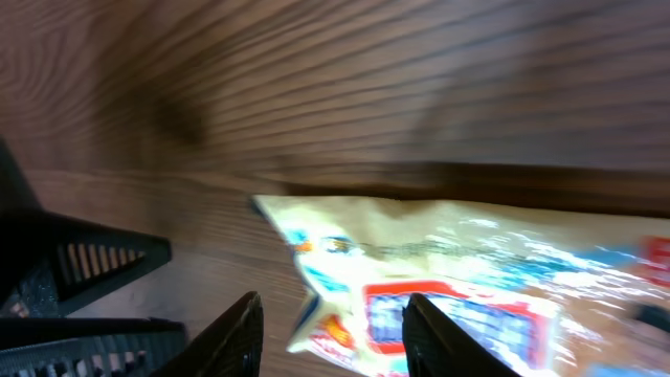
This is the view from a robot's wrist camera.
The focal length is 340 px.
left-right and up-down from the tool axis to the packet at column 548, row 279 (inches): 3.7 to the right and 1.0 down
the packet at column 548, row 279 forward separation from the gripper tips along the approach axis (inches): 1.8
